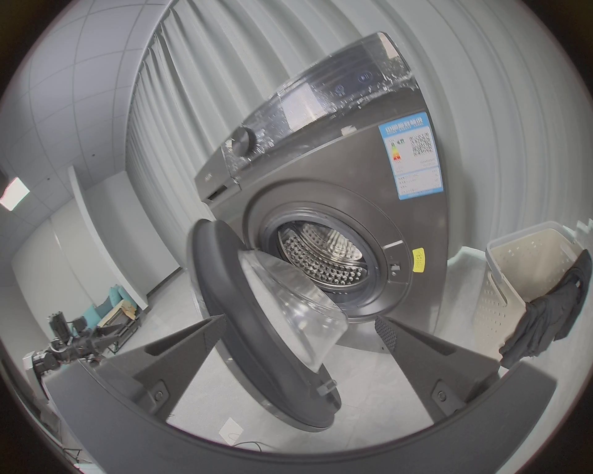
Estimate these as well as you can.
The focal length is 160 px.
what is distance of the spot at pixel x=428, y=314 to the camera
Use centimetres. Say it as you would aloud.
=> twenty-eight centimetres
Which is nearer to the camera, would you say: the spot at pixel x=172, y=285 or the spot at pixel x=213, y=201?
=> the spot at pixel x=213, y=201
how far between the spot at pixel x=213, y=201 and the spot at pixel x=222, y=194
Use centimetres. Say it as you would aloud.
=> seven centimetres
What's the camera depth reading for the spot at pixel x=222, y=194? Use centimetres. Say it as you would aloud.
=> forty-one centimetres
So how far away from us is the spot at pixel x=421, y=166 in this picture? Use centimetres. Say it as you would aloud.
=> seventeen centimetres
